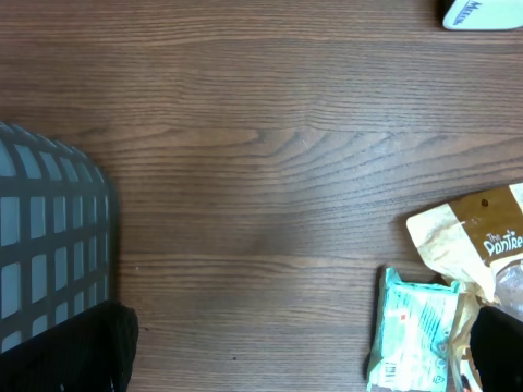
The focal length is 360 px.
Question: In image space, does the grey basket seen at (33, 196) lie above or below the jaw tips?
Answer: above

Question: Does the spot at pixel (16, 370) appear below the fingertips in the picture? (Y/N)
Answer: Y

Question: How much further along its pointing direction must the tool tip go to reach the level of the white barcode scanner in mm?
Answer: ~295 millimetres

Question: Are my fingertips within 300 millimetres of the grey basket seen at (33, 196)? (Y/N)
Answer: Y

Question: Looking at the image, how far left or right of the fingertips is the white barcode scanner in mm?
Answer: right 168 millimetres

